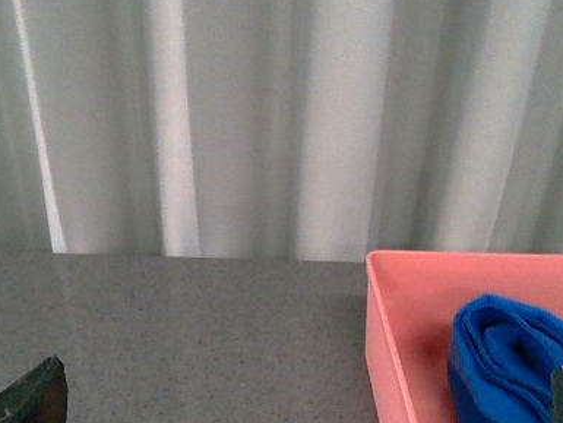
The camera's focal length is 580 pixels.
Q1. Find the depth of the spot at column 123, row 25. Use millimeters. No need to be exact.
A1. 610 mm, roughly.

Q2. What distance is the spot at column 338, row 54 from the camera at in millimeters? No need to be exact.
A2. Roughly 600 mm.

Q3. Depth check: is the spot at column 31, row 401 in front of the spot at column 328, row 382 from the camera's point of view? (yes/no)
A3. Yes.

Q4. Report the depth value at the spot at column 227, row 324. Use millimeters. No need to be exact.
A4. The spot at column 227, row 324 sits about 588 mm away.

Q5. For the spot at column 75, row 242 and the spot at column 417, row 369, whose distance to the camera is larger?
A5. The spot at column 75, row 242 sits farther back.

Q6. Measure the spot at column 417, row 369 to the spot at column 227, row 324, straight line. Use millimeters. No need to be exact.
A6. Close to 190 mm.

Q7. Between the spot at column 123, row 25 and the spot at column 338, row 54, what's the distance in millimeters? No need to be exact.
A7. Just about 225 mm.

